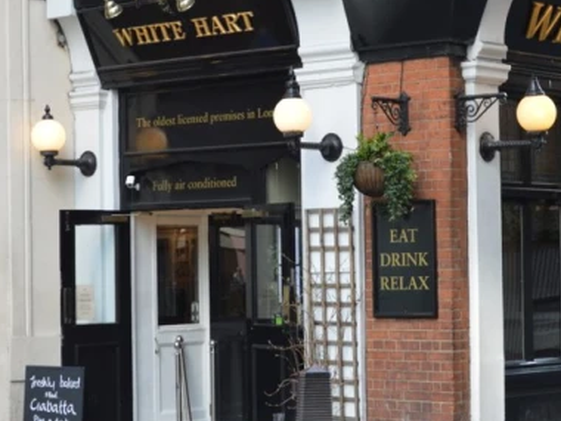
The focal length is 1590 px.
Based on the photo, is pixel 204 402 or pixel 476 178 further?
pixel 204 402

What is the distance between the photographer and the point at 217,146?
14.6 metres

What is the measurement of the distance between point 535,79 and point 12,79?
5.09 m

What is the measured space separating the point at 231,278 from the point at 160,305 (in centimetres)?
75

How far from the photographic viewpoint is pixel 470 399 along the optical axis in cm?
1302

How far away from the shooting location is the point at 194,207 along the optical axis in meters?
14.8

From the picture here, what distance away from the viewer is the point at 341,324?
13.5 metres

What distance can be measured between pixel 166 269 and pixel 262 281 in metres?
1.17

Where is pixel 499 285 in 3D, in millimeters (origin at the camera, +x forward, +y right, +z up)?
(13205, 1831, -629)

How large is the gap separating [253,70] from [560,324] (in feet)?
11.8

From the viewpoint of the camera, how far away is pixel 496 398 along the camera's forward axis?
13151 mm

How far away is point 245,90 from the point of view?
14.4 m

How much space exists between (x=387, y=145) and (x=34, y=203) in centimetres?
388

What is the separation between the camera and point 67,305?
14.9 m

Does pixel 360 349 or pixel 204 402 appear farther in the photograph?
pixel 204 402

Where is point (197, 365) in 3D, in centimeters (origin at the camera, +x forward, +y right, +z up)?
(1590, -83, -155)

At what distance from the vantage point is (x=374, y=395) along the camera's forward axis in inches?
523

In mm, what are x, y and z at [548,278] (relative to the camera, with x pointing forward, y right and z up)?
(14271, 2421, -614)

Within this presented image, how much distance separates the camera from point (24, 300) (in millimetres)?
14977

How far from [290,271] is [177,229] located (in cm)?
163
